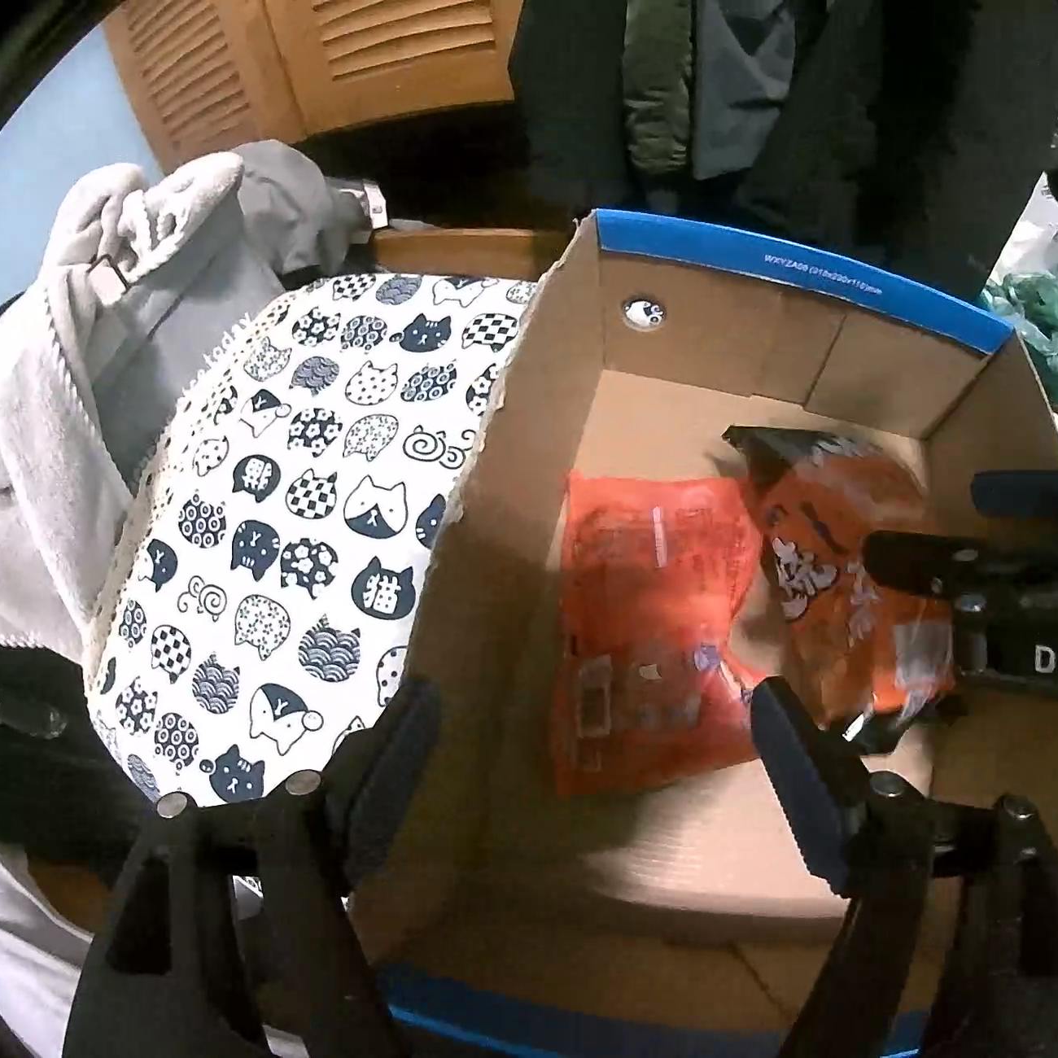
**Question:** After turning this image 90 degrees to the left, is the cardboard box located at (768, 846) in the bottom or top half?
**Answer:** top

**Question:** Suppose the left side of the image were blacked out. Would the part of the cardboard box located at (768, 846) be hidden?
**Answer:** no

